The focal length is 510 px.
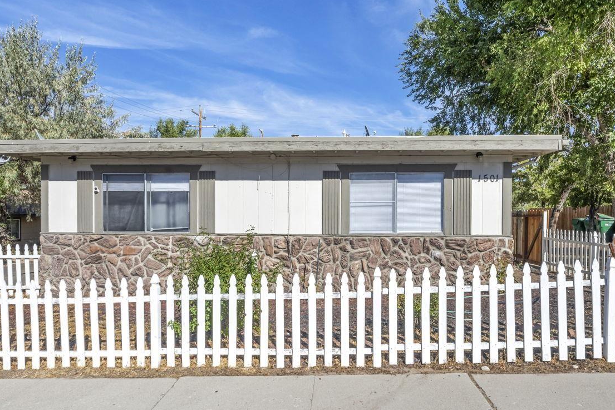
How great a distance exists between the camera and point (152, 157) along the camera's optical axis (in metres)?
10.8

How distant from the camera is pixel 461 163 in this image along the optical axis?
10.7 metres

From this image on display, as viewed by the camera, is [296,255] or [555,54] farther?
[296,255]

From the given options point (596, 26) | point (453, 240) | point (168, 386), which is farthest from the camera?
point (453, 240)

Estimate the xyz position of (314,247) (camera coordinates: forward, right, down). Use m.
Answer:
(10.66, 0.16, 0.90)

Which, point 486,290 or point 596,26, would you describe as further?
point 596,26

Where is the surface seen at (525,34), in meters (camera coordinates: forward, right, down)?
(12.84, 5.39, -4.18)

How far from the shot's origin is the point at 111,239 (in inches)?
426

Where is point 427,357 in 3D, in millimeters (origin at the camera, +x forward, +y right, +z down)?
(5528, 1306, 1668)

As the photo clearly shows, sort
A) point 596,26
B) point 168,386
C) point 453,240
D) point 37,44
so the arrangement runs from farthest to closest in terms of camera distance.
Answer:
point 37,44
point 453,240
point 596,26
point 168,386

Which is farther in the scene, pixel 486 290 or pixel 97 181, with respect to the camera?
pixel 97 181

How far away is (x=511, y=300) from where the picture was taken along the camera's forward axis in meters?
5.51

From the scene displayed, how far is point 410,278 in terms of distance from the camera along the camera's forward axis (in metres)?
5.51

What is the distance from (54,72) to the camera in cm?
2000

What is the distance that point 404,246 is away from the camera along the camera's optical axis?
34.8 ft

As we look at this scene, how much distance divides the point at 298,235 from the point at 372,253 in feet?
5.17

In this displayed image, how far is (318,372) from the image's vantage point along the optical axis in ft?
17.9

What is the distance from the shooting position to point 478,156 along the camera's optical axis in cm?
1058

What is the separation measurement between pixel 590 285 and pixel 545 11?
18.1 ft

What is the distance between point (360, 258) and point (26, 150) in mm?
6978

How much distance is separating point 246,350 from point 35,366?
2370mm

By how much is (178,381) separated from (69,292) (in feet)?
20.7

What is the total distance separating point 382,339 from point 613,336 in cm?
255
